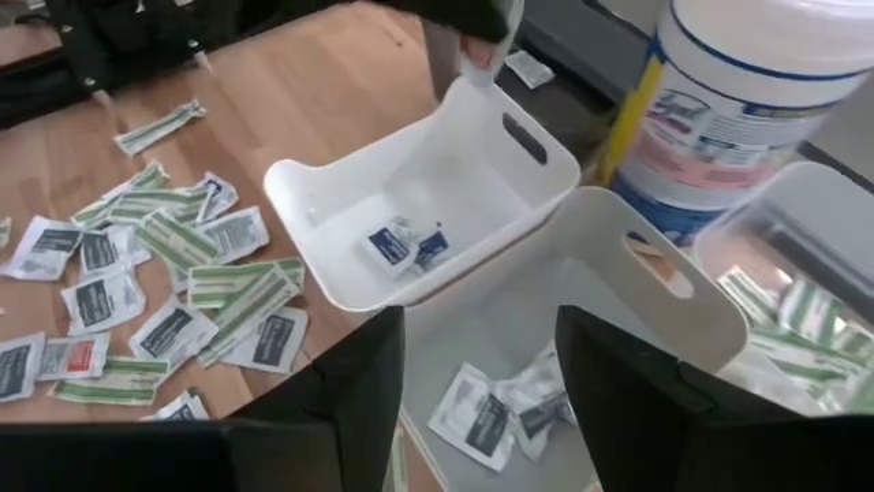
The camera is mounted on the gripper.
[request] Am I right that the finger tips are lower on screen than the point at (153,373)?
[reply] no
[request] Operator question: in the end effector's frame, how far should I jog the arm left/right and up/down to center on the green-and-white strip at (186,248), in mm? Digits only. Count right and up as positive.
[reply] -225, -74
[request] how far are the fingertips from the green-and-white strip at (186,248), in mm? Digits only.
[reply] 340
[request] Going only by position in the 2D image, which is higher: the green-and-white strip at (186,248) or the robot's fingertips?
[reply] the green-and-white strip at (186,248)
